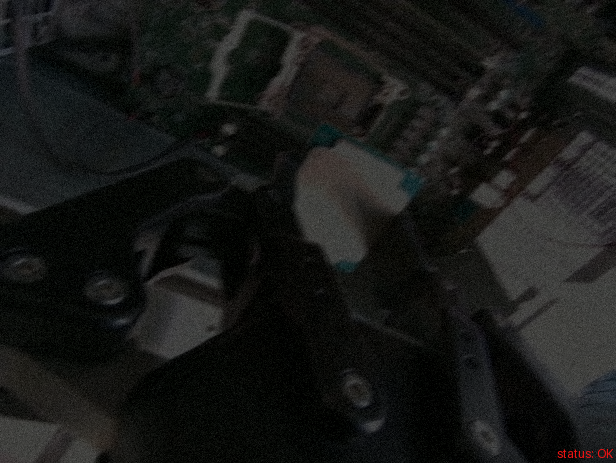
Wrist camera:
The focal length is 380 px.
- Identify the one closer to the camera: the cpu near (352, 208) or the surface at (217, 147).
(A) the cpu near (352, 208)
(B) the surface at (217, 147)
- (A)
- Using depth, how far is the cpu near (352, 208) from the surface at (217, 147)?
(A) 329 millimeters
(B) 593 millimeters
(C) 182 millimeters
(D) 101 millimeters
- (C)
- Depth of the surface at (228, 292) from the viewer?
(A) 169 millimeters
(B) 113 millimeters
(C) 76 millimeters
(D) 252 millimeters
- (B)
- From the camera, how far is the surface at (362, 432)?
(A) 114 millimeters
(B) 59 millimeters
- (B)
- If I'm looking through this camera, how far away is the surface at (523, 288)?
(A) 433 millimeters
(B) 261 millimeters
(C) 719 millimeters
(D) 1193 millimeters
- (B)
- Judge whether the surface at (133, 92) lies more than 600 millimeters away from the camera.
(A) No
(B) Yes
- (A)
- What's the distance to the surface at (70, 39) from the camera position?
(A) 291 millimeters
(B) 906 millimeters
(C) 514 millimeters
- (A)
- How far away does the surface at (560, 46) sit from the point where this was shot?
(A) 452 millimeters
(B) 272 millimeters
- (B)
